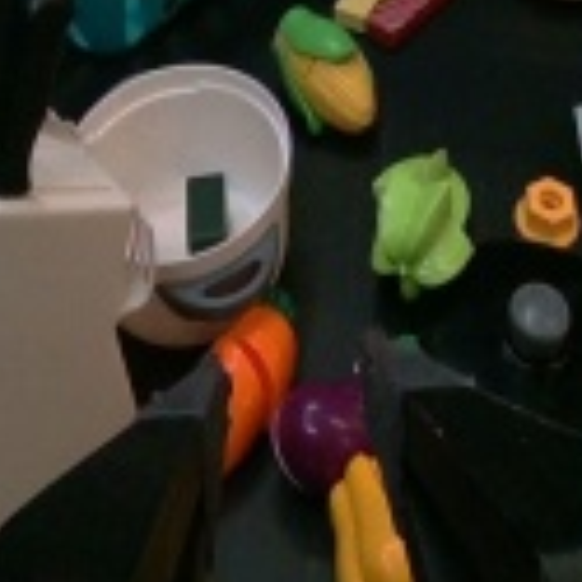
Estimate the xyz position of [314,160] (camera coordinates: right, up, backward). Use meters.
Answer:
(0.015, 0.065, -0.483)

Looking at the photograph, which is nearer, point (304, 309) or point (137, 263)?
point (137, 263)

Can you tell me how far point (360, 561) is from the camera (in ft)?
0.979

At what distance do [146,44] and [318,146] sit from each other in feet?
0.517

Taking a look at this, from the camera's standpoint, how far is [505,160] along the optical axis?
0.472 meters

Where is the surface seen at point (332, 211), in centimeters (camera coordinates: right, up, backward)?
(2.6, 3.8, -45.9)

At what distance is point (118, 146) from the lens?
0.435m

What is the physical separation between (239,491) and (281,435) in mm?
37

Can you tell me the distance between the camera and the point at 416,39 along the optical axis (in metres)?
0.545

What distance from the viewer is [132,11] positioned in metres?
0.517

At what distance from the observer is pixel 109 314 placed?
0.304m

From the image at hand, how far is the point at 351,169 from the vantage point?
47.6cm

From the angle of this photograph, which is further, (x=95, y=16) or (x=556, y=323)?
(x=95, y=16)

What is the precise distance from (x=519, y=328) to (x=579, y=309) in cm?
5.2

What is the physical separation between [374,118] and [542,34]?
0.147 m

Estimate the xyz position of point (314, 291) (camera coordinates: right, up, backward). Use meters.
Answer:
(0.013, 0.000, -0.427)

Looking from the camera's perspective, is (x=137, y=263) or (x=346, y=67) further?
(x=346, y=67)

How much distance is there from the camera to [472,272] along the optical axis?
39.9cm

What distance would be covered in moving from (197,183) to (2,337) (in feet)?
0.589

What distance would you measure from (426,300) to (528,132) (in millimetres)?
145

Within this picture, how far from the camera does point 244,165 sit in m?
0.442
